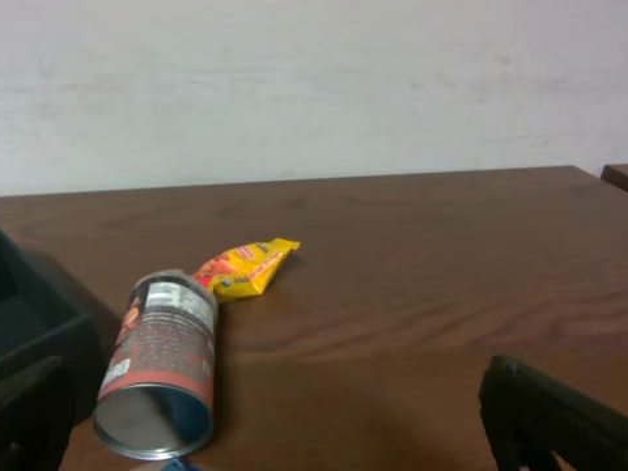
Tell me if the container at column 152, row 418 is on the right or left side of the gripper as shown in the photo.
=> left
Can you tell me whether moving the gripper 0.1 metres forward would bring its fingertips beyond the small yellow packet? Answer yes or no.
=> no
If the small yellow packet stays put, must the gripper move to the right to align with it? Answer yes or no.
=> no
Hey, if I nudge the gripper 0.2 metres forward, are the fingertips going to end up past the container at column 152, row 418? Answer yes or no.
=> yes
